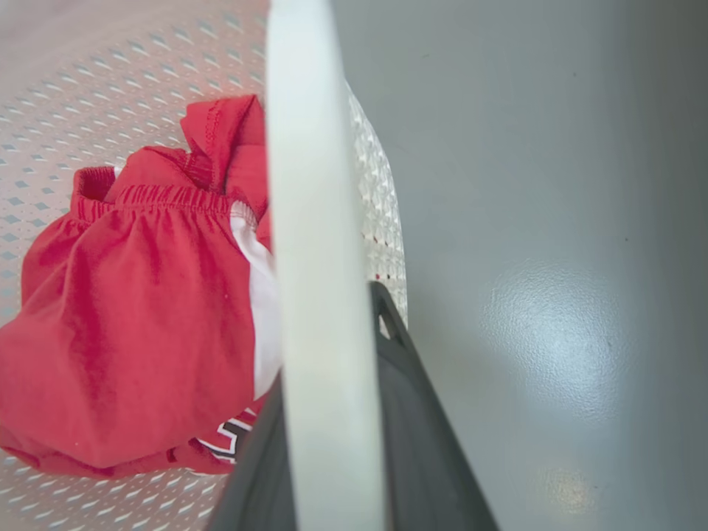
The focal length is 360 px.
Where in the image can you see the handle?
(308, 184)

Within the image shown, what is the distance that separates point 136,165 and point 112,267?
1.96 inches

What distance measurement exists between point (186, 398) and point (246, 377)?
0.022 meters

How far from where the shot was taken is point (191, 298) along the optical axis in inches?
5.24

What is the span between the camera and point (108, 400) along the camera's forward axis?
0.131 meters

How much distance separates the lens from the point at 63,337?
128 millimetres

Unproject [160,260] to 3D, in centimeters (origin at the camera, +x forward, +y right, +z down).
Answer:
(13.8, -7.5, -0.2)

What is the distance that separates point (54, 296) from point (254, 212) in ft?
0.289

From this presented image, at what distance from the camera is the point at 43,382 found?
0.132 m

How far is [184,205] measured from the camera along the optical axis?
0.144m

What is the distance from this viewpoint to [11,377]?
0.439 ft

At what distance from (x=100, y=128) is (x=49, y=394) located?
0.424 feet

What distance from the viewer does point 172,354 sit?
0.131 m

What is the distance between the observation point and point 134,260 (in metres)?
0.136

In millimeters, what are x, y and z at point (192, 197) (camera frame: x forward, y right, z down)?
(146, -66, -28)
